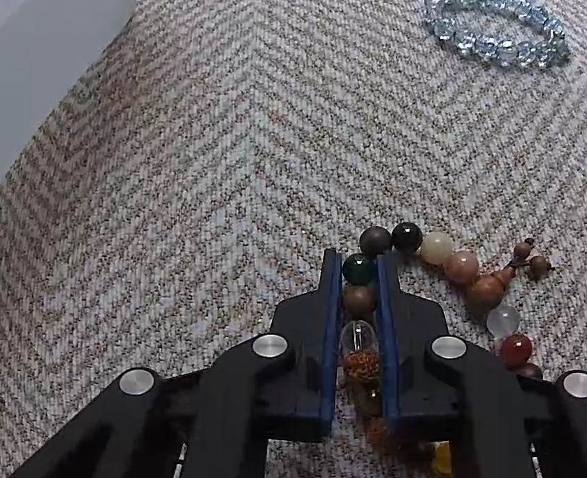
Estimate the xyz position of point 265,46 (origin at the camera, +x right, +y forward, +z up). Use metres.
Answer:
(-0.013, 0.169, 0.080)

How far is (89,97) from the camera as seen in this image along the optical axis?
0.17 m

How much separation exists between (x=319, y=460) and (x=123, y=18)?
0.19 m

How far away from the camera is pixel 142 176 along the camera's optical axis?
0.15 meters

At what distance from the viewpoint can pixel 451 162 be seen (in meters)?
0.14

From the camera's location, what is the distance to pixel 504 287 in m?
0.13

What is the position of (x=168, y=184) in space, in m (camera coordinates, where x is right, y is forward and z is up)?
(-0.046, 0.151, 0.018)

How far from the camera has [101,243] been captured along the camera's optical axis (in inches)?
5.72

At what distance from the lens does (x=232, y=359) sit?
0.08 m

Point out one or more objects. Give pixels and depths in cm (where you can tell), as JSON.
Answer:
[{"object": "herringbone cloth", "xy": [287, 52], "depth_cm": 16.7}, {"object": "light blue crystal bracelet", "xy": [497, 27]}, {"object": "multicoloured bead bracelet", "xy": [455, 262]}]

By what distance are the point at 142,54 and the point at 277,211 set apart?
0.10 m

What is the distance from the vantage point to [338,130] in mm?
153

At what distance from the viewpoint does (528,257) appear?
13.1cm

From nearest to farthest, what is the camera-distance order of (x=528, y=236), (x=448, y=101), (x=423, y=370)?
(x=423, y=370), (x=528, y=236), (x=448, y=101)

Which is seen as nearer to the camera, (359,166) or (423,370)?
(423,370)

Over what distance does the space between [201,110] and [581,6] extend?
20.6 cm

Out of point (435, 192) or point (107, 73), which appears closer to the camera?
point (435, 192)

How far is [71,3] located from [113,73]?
0.05 metres
